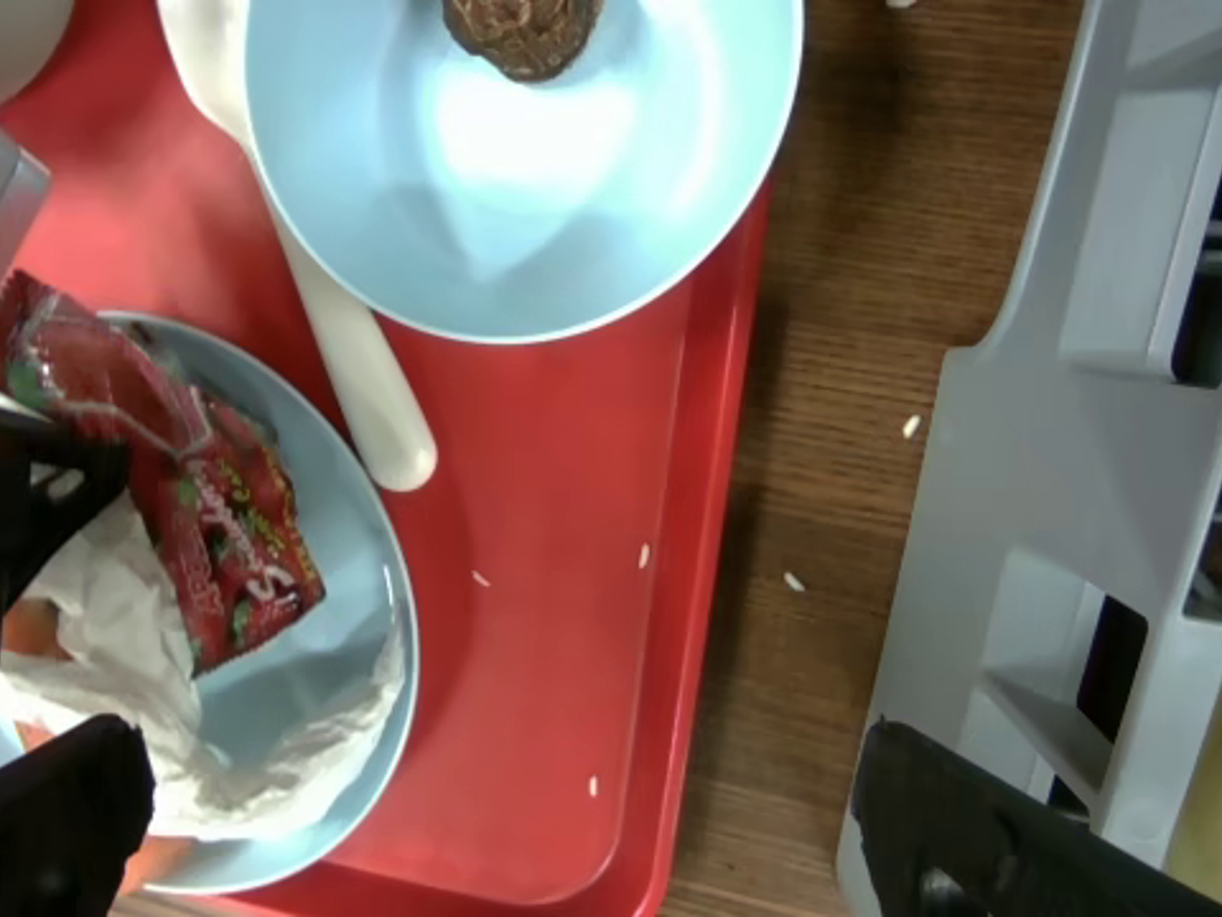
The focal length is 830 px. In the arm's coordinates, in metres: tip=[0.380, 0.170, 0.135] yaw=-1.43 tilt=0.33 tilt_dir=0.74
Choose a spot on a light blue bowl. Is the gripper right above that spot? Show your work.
Light blue bowl: pixel (507, 205)
Spot straight below the gripper: (592, 503)
Offset right in the picture ≈ -0.024 m
Offset up in the picture ≈ 0.080 m
Picture right, in the arm's axes = (cos(yaw), sin(yaw)) = (cos(-1.43), sin(-1.43)) = (0.140, -0.990)
Picture up, in the arm's axes = (-sin(yaw), cos(yaw)) = (0.990, 0.140)
Move = offset right × picture right + offset up × picture up = -0.024 × (0.140, -0.990) + 0.080 × (0.990, 0.140) = (0.076, 0.035) m
Goal = tip + move = (0.380, 0.170) + (0.076, 0.035) = (0.456, 0.205) m
Length of the move = √(0.076² + 0.035²) = 0.084 m
Lined up (within 0.02 m)? 0.084 ≥ 0.02, so no
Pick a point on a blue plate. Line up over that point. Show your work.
Blue plate: pixel (276, 686)
Spot straight below the gripper: (592, 503)
Offset right in the picture ≈ -0.099 m
Offset up in the picture ≈ -0.064 m
Picture right, in the arm's axes = (cos(yaw), sin(yaw)) = (cos(-1.43), sin(-1.43)) = (0.140, -0.990)
Picture up, in the arm's axes = (-sin(yaw), cos(yaw)) = (0.990, 0.140)
Move = offset right × picture right + offset up × picture up = -0.099 × (0.140, -0.990) + (-0.064) × (0.990, 0.140) = (-0.077, 0.089) m
Goal = tip + move = (0.380, 0.170) + (-0.077, 0.089) = (0.303, 0.259) m
Length of the move = √((-0.077)² + 0.089²) = 0.118 m
Already lined up (within 0.02 m)? 0.118 ≥ 0.02, so no
